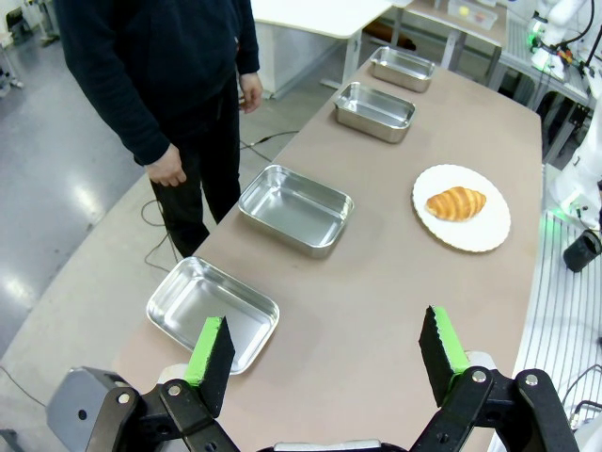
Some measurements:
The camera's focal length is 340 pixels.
is pixel (x=324, y=212) closer than 30 cm to the camera
(Y/N)
N

What distance is pixel (x=329, y=299) from the camera at, in centimeters?
55

What's the depth of pixel (x=36, y=176) in this frame, in centimeters?
189

What depth does the camera see pixel (x=372, y=339) at, in centimeters?
51

Check: pixel (x=66, y=187) nearer than 90 cm to camera? (Y/N)
N

Distance of pixel (x=17, y=121) from the lens, in centimeters?
228

